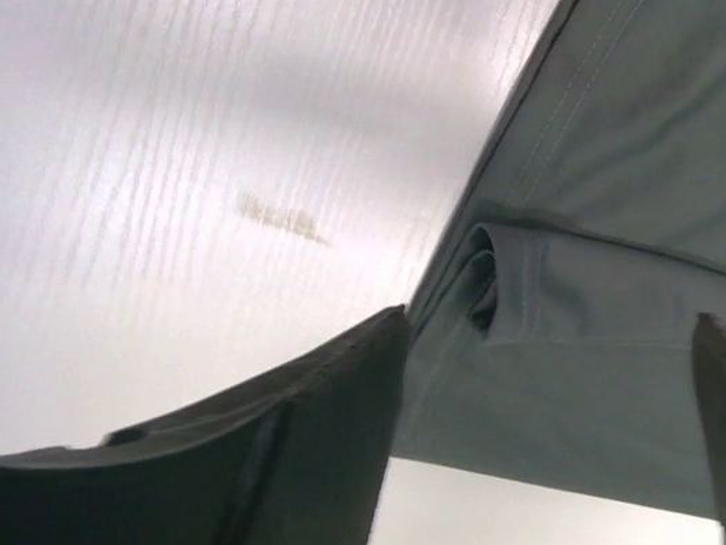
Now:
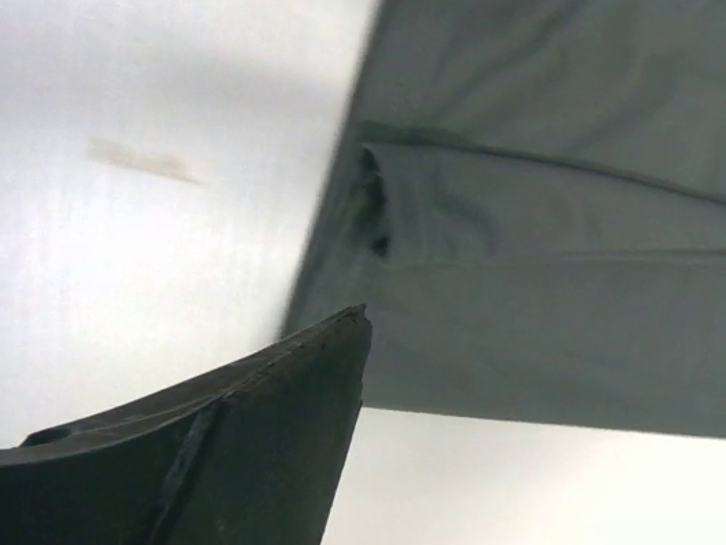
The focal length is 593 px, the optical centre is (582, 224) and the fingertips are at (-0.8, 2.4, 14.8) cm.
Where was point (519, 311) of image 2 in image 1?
[598, 390]
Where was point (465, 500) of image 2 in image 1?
out of view
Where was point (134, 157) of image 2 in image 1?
[274, 215]
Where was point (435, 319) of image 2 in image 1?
[518, 390]
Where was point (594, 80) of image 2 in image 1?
[704, 177]
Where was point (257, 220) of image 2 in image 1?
[372, 282]
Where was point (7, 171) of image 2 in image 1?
[167, 217]
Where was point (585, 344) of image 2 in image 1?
[655, 426]
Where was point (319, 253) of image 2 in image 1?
[421, 318]
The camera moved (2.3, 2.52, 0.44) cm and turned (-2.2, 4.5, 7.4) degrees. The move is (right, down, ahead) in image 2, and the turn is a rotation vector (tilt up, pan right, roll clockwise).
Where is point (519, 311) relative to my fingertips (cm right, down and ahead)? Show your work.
Match in image 1: (598, 390)
Lens distortion: small
Corrected for the turn = (598, 390) rotated by (2.2, -4.5, -7.4) degrees = (571, 365)
Disparity in y = 365 − 311 = 54 px
Pixels from centre = 365 − 224 = 141 px
Depth = (focal length × move down − pixels from centre × move ahead) ÷ disparity = (593 × 2.52 − 141 × 0.44) ÷ 54 = (1494.36 − 62.04) ÷ 54 = 1432.32 ÷ 54 = 26.5 cm
Right of the camera = (x − centre x) × depth ÷ focal length = (519 − 582) × 26.5 ÷ 593 = -2.8 cm
Down from the camera = (y − centre y) × depth ÷ focal length = (311 − 224) × 26.5 ÷ 593 = 3.9 cm
From the fingertips = (right, down, depth) − fingertips = (-2.8, 3.9, 26.5) − (-0.8, 2.4, 14.8) = (-2.0, 1.5, 11.7) cm
Is that point where the fingertips would close? no
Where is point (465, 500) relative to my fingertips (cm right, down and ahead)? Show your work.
Match in image 1: out of view, so can't triangulate
Estimated depth ≈ 29.7 cm
Right of the camera = (x − centre x) × depth ÷ focal length = (465 − 582) × 29.7 ÷ 593 = -5.9 cm
Down from the camera = (y − centre y) × depth ÷ focal length = (500 − 224) × 29.7 ÷ 593 = 13.8 cm
From the fingertips = (right, down, depth) − fingertips = (-5.9, 13.8, 29.7) − (-0.8, 2.4, 14.8) = (-5.1, 11.4, 14.9) cm
Is that point where the fingertips would close? no
